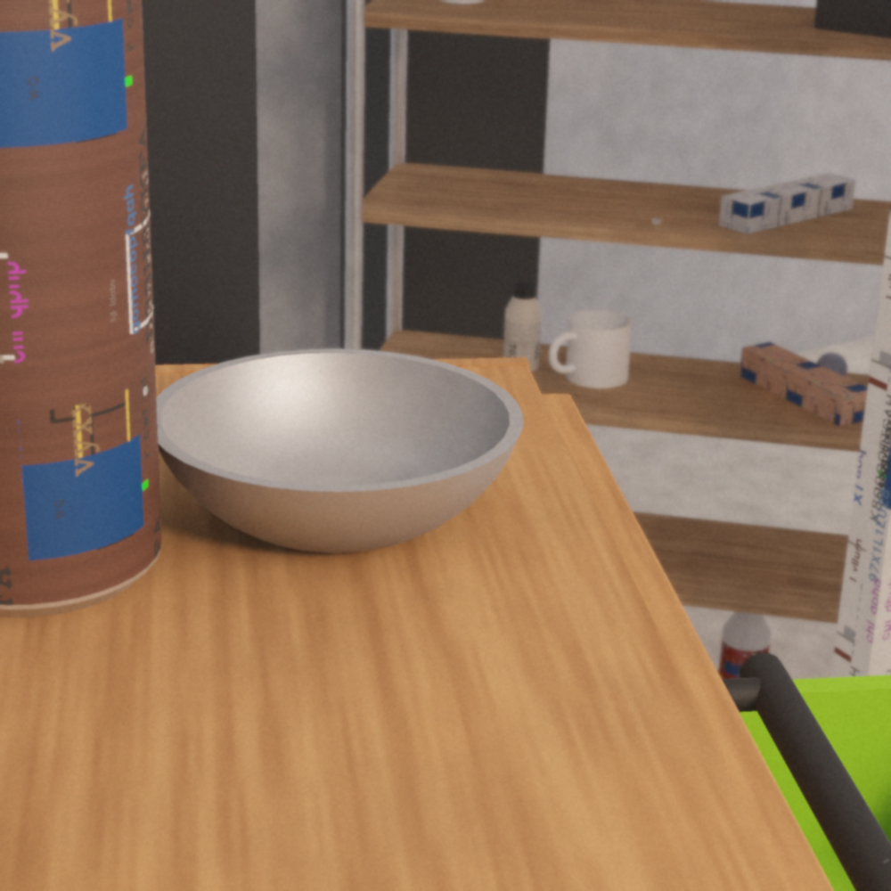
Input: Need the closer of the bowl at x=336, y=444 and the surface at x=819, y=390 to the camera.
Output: bowl at x=336, y=444
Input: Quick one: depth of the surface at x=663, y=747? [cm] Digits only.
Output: 32.7
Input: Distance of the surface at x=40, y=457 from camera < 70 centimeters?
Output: Yes.
